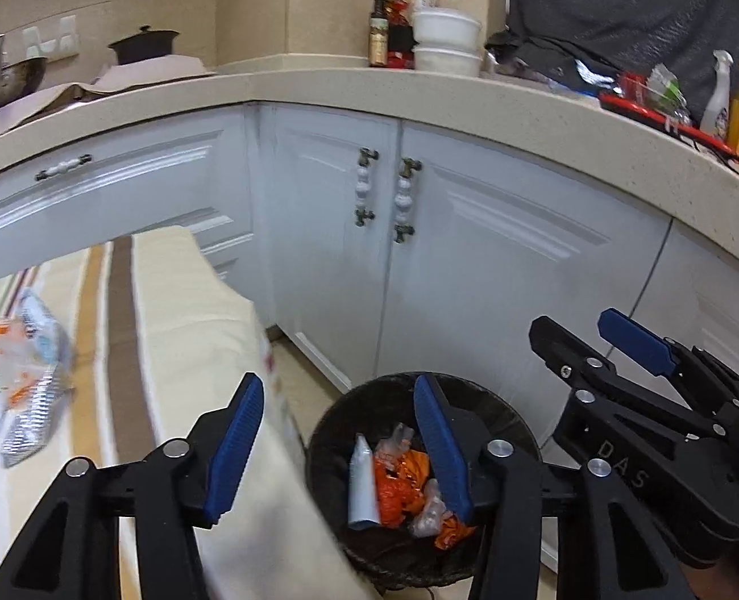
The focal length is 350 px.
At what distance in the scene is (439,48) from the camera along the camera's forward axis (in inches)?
26.30

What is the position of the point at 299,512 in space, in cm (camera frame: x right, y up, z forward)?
(-3.0, -10.0, 14.0)

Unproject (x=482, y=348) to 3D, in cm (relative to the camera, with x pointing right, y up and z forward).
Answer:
(15.3, -6.4, 45.2)

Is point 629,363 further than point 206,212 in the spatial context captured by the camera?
No

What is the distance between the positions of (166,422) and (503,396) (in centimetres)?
42.0

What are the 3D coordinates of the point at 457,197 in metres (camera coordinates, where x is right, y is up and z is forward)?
(0.106, 0.121, 0.396)

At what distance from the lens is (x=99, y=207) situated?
0.494 m

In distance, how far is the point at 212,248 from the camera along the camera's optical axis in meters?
0.737

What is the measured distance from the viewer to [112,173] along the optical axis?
48.7cm

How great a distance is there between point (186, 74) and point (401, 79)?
0.538 metres

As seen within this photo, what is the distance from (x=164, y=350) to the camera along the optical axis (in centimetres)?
21.2

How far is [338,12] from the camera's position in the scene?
0.671m

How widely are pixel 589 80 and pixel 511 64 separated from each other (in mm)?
203

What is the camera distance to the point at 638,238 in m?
0.253

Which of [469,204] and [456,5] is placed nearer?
[469,204]

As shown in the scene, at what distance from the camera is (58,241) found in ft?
1.487

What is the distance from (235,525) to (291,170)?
617 millimetres

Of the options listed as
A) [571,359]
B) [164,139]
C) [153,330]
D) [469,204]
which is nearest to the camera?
[571,359]

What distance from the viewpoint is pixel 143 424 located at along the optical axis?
16.3 cm

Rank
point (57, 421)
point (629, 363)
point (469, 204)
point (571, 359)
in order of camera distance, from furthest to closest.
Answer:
1. point (469, 204)
2. point (629, 363)
3. point (57, 421)
4. point (571, 359)

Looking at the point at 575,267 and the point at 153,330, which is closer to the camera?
the point at 153,330

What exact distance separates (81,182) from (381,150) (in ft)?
1.746

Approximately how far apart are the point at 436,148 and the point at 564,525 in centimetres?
40.2
